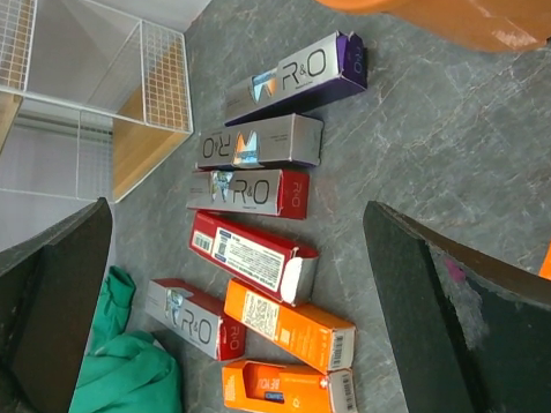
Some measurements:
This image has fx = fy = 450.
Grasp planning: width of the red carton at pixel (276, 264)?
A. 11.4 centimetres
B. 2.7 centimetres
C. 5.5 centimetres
C. 5.5 centimetres
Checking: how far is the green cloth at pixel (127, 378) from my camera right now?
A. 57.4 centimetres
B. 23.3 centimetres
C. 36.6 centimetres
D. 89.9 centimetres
A. 57.4 centimetres
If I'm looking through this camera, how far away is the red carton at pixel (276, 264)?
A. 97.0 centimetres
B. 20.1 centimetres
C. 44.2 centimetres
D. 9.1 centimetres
C. 44.2 centimetres
